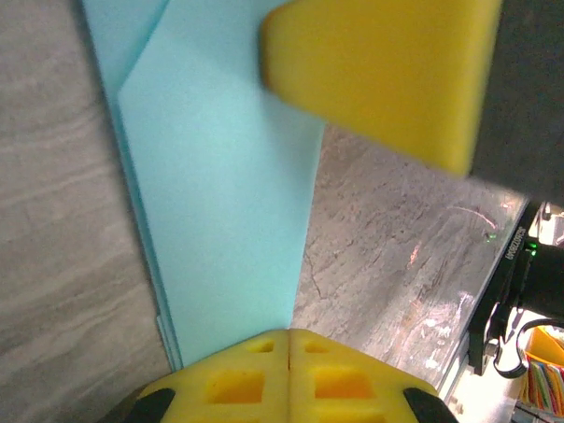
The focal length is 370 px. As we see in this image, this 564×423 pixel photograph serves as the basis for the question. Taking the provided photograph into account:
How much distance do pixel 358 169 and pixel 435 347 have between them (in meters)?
0.153

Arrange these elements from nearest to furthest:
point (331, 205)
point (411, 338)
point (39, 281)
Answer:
point (39, 281) < point (331, 205) < point (411, 338)

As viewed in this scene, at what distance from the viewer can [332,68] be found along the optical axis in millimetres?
59

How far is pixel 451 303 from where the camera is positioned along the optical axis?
21.6 centimetres

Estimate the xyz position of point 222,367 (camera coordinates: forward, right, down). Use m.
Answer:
(0.072, -0.012, 0.031)

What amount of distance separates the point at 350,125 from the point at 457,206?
0.147 m

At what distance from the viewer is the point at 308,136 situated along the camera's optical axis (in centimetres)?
8.6

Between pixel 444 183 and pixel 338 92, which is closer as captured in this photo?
pixel 338 92

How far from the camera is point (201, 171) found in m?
0.066

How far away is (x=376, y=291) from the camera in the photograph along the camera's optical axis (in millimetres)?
134

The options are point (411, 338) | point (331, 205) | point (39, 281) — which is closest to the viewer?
point (39, 281)

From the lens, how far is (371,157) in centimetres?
11.2

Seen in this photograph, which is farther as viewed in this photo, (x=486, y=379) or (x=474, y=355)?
(x=486, y=379)

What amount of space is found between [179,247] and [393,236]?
0.301ft

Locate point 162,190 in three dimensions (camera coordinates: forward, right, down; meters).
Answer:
(0.061, -0.020, -0.004)

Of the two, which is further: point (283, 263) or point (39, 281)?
point (283, 263)

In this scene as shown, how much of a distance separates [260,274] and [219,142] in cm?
3.2

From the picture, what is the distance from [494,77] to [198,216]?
0.051 meters

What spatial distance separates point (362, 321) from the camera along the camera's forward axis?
0.131 m

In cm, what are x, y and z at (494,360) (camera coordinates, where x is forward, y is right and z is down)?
(27.6, 16.2, 11.4)

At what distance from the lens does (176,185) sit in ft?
0.206

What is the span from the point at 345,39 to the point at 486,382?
1.357 ft

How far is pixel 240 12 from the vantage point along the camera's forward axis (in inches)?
2.54
